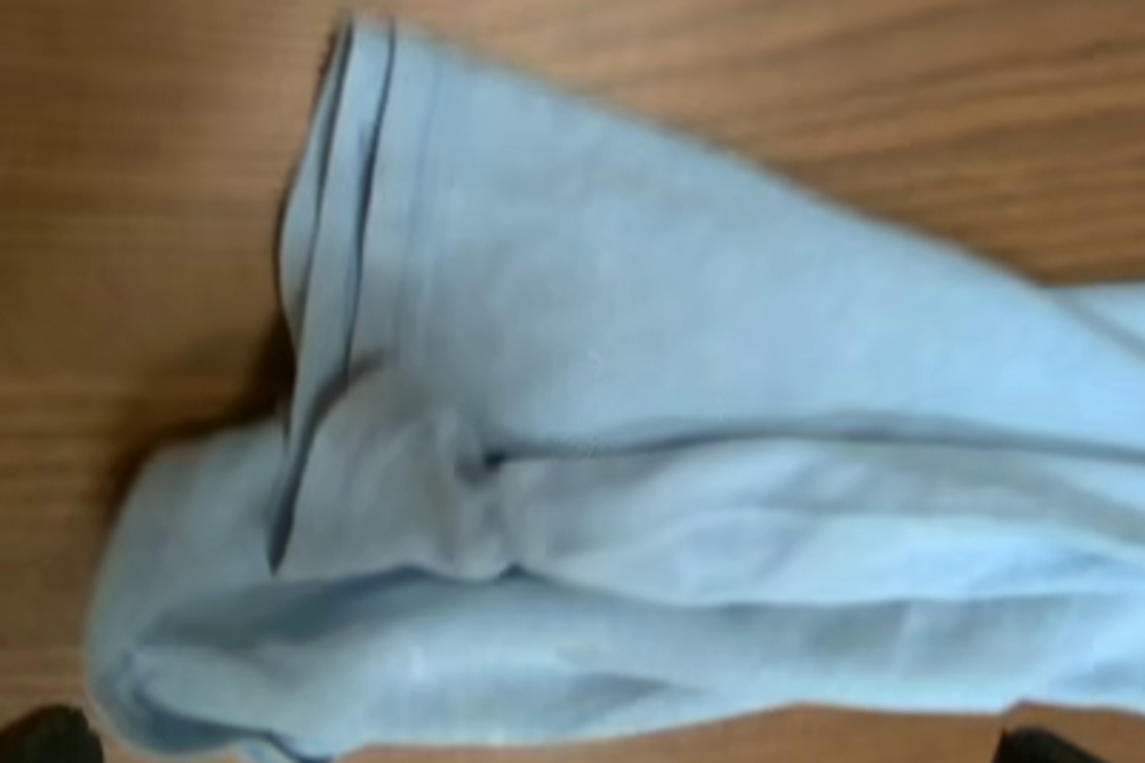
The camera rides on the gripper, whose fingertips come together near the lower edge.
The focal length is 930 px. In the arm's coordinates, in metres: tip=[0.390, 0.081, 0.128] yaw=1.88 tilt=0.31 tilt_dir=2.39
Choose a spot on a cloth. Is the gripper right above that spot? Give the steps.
Cloth: pixel (706, 461)
Spot straight below the gripper: (394, 418)
Gap right in the picture ≈ 0.075 m
Gap up in the picture ≈ -0.015 m
Picture right, in the arm's axes = (cos(yaw), sin(yaw)) = (cos(1.88), sin(1.88)) = (-0.304, 0.953)
Picture up, in the arm's axes = (-sin(yaw), cos(yaw)) = (-0.953, -0.304)
Move = gap right × picture right + gap up × picture up = 0.075 × (-0.304, 0.953) + (-0.015) × (-0.953, -0.304) = (-0.009, 0.076) m
Goal = tip + move = (0.390, 0.081) + (-0.009, 0.076) = (0.381, 0.157) m
Distance to move = √((-0.009)² + 0.076²) = 0.077 m
Lined up (within 0.02 m)? 0.077 ≥ 0.02, so no
